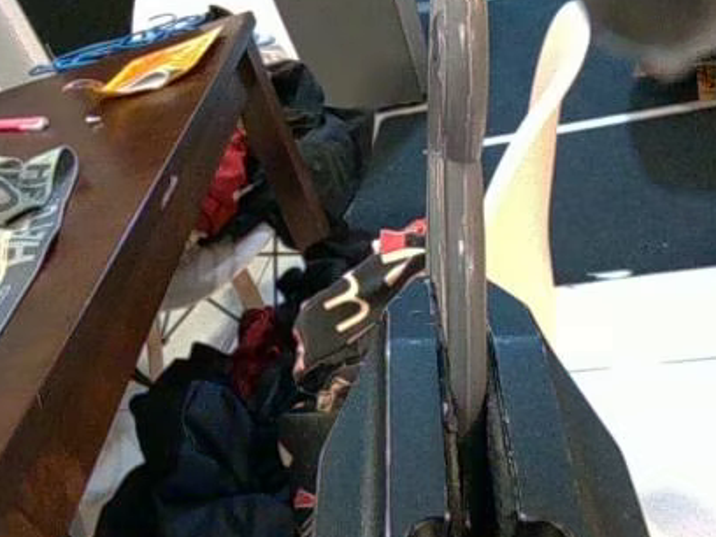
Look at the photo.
**Question:** In this image, is the point at <315, 114> over 200 cm away from the camera?
A) Yes B) No
**Answer:** B) No

**Question:** In this image, is the point at <195, 441> over 73 cm away from the camera?
A) No B) Yes
**Answer:** A) No

**Question:** In this image, is the point at <11, 185> over 73 cm away from the camera?
A) Yes B) No
**Answer:** B) No

**Question:** In this image, is the point at <158, 193> over 83 cm away from the camera?
A) Yes B) No
**Answer:** B) No

**Question:** In this image, is the point at <18, 214> over 100 cm away from the camera?
A) No B) Yes
**Answer:** A) No

**Question:** In this image, is the point at <72, 430> over 20 cm away from the camera?
A) No B) Yes
**Answer:** B) Yes

